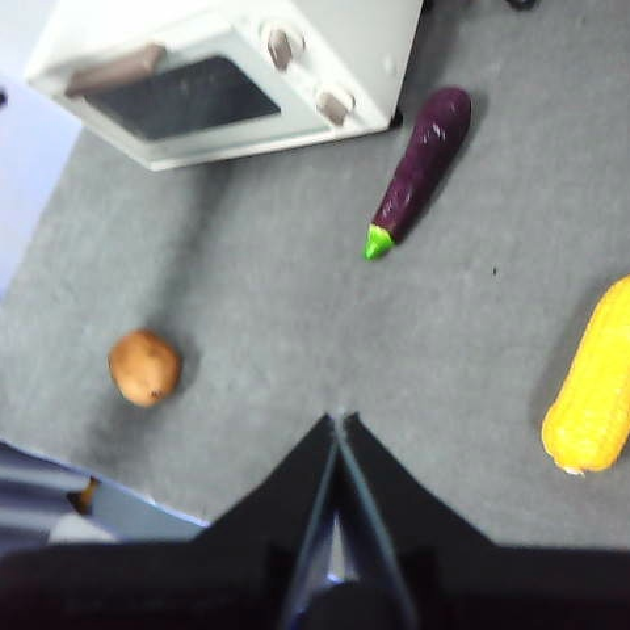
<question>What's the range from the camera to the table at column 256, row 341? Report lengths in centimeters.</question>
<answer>I'd estimate 58.3 centimeters.</answer>
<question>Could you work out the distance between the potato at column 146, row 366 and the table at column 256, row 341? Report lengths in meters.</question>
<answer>Around 0.110 meters, point to point.</answer>
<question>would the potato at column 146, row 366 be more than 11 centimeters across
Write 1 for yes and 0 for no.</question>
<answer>0</answer>
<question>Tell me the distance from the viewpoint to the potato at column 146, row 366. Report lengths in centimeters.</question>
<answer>Its depth is about 58.0 centimeters.</answer>
